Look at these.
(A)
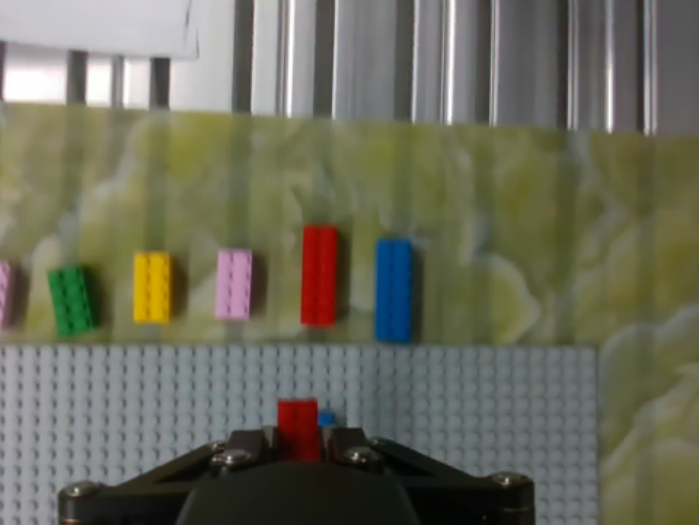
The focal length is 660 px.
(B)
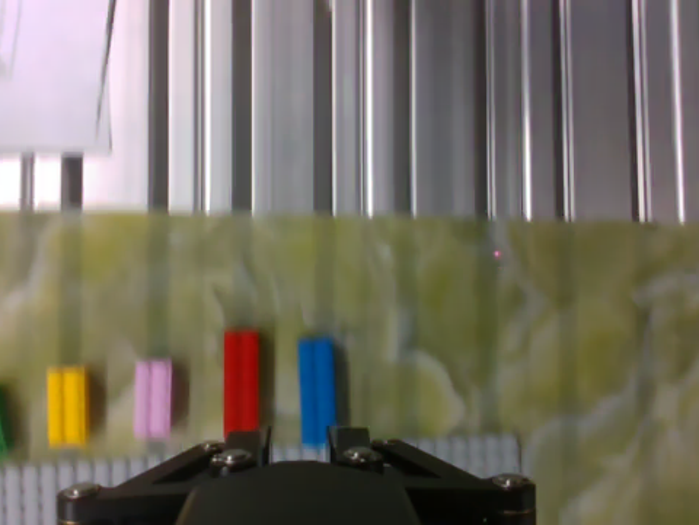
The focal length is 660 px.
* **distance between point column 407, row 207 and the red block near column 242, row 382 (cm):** 11.3
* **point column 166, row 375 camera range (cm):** 28.8
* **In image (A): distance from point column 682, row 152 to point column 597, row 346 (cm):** 10.2
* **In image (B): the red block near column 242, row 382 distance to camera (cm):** 29.2
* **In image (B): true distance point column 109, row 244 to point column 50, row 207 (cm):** 3.1
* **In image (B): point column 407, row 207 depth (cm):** 31.9
